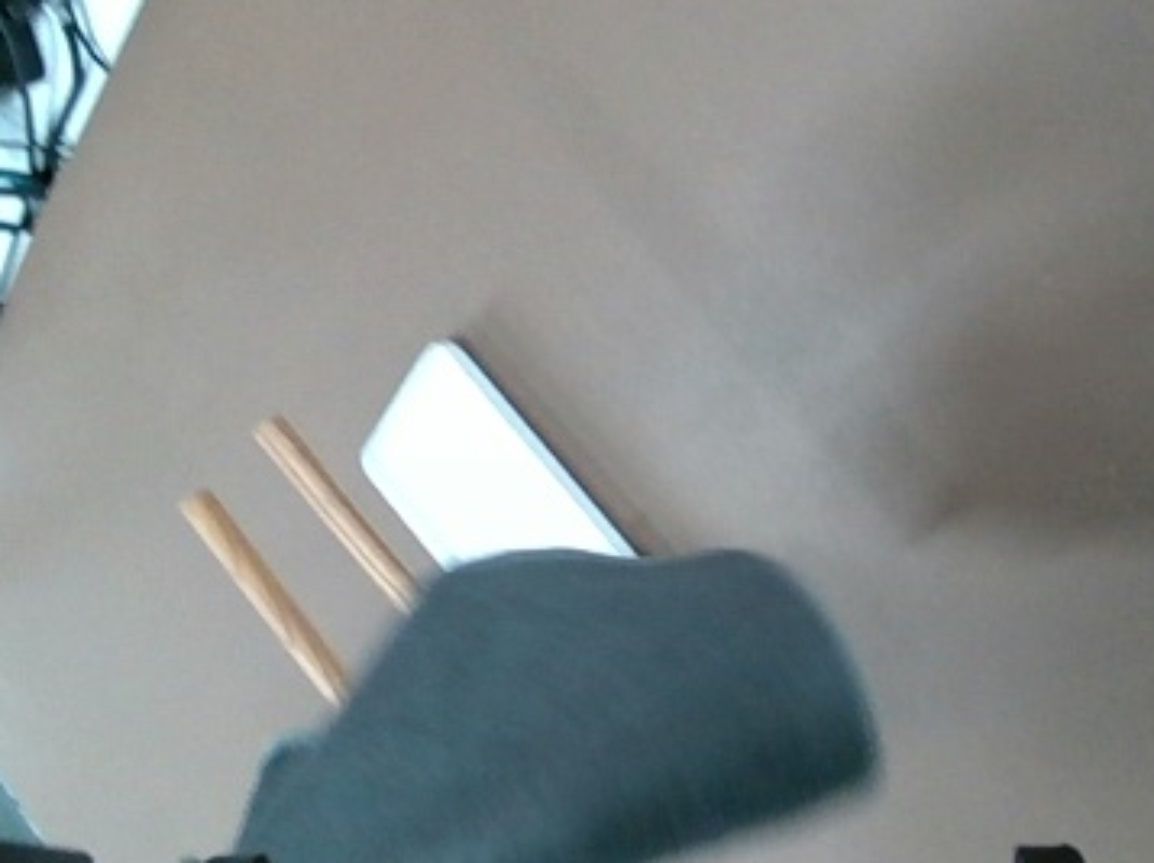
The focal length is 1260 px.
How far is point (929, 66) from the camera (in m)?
0.457
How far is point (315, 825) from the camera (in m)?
0.255
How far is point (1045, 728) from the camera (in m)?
0.511
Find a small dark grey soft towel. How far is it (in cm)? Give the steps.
Pixel: (577, 719)
Opposite edges: (243, 831), (822, 617)
Apparent span = sqrt((822 - 243)^2 + (831 - 617)^2) = 617 px
Actual span ≈ 13.6 cm
Distance = focal length * actual span / apparent span = 1260 * 13.6 / 617 = 27.8 cm
